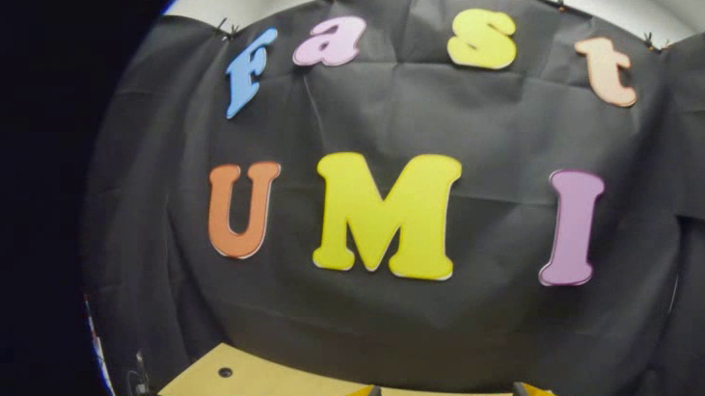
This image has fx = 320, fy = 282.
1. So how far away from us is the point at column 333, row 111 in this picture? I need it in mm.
836 mm
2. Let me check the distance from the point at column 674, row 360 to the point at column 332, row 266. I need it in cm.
110.1 cm
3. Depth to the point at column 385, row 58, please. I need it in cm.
82.5 cm
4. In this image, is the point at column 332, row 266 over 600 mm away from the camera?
Yes
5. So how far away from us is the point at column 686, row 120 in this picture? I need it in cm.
57.2 cm
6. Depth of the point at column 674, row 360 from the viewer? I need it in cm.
44.6 cm
